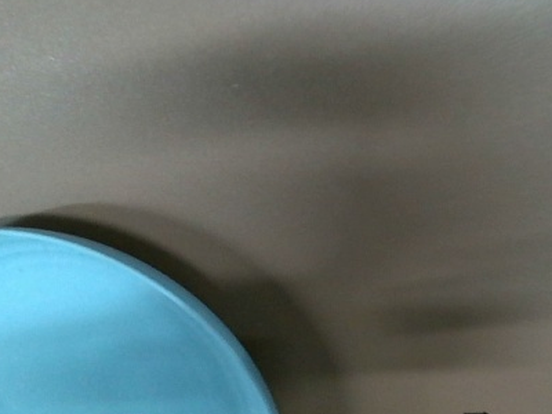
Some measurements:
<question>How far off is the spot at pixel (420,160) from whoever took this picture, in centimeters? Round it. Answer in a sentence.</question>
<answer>The spot at pixel (420,160) sits 18cm from the camera.</answer>
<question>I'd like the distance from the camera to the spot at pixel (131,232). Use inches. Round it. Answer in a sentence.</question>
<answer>The z-distance from the camera to the spot at pixel (131,232) is 9in.</answer>
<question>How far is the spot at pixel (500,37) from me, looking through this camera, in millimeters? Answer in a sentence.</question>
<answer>The range from the camera to the spot at pixel (500,37) is 163mm.</answer>
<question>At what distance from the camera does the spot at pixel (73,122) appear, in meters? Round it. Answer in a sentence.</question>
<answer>Along the camera's viewing axis, the spot at pixel (73,122) is 0.21m out.</answer>
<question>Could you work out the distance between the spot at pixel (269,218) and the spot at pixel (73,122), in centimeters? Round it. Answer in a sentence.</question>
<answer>Going straight from the spot at pixel (269,218) to the spot at pixel (73,122) covers 8cm.</answer>
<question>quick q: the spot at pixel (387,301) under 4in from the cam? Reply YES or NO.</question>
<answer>NO</answer>
